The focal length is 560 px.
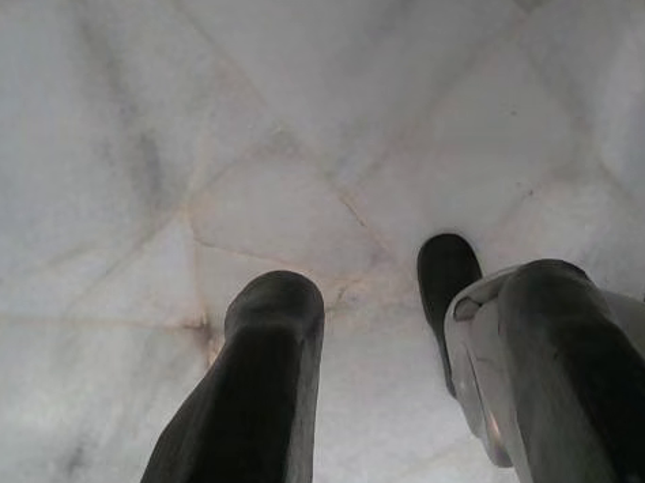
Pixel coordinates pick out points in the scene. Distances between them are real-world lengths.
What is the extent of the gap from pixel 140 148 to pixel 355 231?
24.8 cm

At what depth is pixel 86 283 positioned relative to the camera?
2.061 feet

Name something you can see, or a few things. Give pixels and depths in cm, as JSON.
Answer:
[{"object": "marble floor", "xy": [138, 121], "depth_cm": 62.0}]

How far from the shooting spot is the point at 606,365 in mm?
66

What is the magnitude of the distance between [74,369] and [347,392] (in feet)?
0.998

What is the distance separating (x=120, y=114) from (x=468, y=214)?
0.389 meters

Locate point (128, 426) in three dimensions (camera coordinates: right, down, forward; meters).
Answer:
(-0.214, 0.206, 0.625)

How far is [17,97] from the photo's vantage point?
634 millimetres

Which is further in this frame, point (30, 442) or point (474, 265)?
point (30, 442)

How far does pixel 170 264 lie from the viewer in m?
0.617

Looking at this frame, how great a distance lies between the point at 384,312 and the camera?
0.590m

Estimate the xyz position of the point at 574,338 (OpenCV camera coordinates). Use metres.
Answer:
(0.035, 0.013, 0.073)

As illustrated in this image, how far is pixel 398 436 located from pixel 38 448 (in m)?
0.402

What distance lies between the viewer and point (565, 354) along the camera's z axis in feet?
0.232

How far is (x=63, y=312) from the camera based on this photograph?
631 mm

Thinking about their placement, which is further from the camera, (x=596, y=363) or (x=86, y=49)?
(x=86, y=49)

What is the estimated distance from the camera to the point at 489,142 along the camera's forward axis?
58.0cm

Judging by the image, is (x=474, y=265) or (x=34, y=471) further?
(x=34, y=471)
